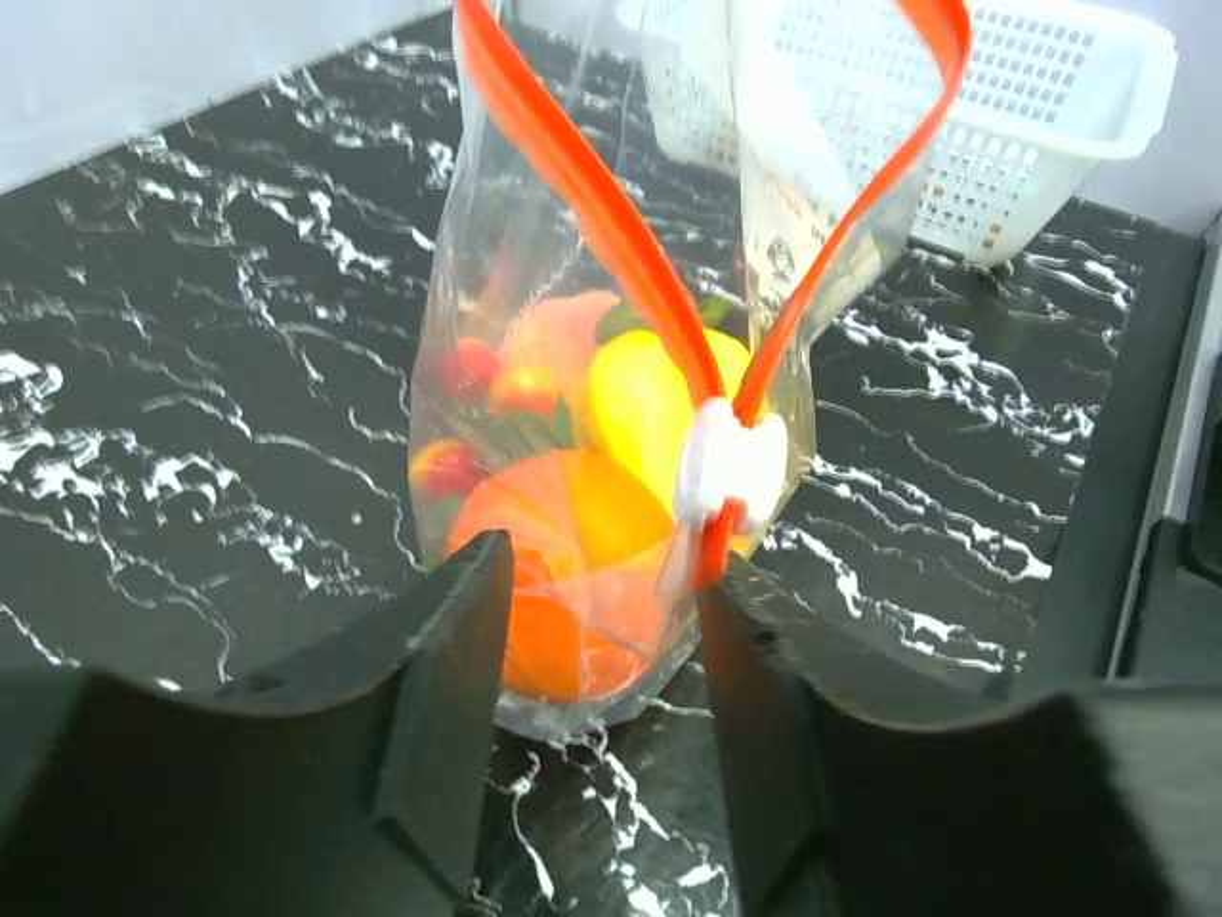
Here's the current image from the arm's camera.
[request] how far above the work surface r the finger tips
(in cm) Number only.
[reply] 17
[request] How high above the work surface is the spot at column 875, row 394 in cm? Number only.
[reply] 0
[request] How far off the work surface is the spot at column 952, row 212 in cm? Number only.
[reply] 4
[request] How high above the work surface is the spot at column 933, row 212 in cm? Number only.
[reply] 3
